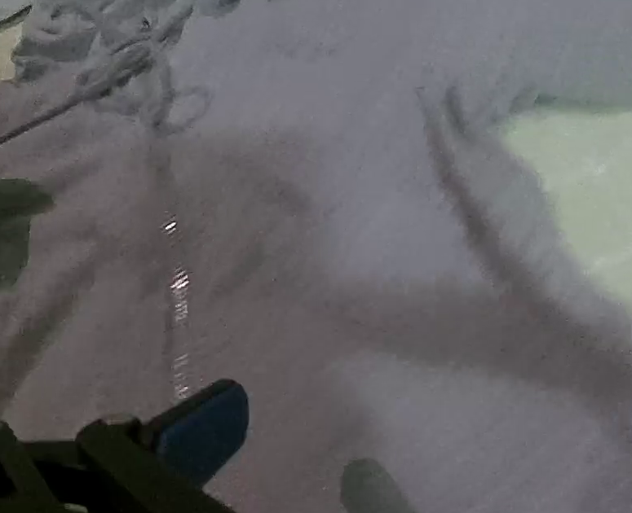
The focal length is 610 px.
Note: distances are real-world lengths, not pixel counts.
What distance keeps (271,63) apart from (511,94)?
133 mm

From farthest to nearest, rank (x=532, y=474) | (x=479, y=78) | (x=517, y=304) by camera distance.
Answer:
1. (x=479, y=78)
2. (x=517, y=304)
3. (x=532, y=474)

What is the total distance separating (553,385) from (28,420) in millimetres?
206

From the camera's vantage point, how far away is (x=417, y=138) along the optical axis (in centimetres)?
26.9

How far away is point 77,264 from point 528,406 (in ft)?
0.664

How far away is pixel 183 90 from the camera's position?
33.4cm

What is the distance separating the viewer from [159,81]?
1.122ft

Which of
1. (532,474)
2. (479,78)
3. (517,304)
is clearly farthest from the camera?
(479,78)

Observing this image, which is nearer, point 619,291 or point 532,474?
point 532,474

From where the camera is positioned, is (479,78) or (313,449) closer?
(313,449)

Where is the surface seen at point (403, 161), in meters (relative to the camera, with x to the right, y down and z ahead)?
(0.038, -0.042, 0.264)

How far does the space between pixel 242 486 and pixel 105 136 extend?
0.214m

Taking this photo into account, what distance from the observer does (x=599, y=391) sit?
0.179 meters

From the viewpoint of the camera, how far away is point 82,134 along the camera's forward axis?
12.88 inches

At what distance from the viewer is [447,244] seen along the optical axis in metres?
0.231

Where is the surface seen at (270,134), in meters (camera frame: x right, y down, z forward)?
(-0.023, -0.059, 0.294)

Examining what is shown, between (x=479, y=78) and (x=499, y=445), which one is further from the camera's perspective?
(x=479, y=78)

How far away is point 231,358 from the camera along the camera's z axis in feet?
0.736

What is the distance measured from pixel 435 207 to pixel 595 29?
17.8 centimetres

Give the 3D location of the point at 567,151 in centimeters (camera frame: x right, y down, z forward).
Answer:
(11.4, -4.9, 26.0)

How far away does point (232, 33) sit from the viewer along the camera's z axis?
0.355 meters

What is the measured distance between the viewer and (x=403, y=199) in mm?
251

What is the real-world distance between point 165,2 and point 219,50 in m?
0.123
